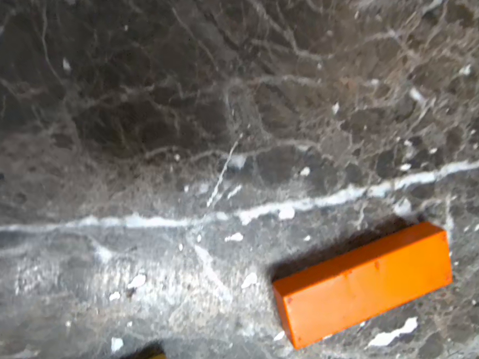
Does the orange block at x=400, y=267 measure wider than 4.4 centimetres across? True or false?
false

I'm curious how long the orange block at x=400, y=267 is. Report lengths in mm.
roughly 90 millimetres

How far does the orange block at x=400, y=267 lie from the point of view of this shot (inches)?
roughly 7.1 inches

